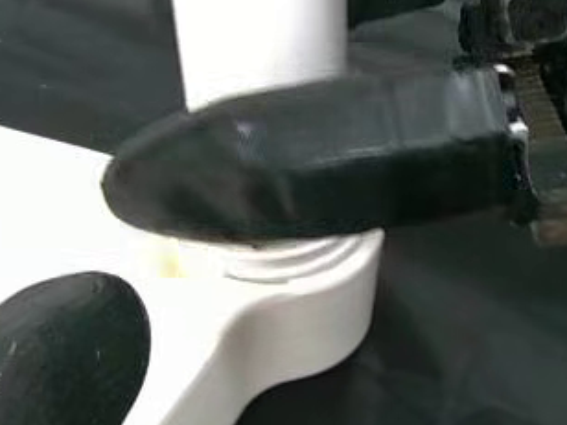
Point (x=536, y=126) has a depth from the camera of 12.2 cm.
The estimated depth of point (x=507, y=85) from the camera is 12.8 cm.
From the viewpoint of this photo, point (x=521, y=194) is 11.3 cm away.
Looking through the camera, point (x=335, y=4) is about 15.2 cm away.
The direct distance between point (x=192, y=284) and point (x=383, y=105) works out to 9.5 cm.
